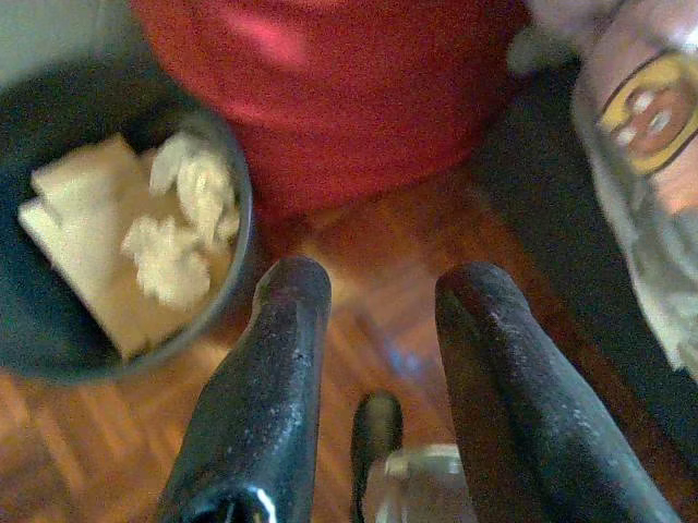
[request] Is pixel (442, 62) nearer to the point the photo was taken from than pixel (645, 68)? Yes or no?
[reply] no
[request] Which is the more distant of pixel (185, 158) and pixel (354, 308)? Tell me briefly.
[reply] Pixel (354, 308).
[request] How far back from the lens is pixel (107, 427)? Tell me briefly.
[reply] Roughly 0.618 metres from the viewpoint.
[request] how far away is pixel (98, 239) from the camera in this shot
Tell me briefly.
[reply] 0.503 metres, roughly.
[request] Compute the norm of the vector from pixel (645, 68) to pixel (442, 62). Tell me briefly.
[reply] Just about 0.162 metres.
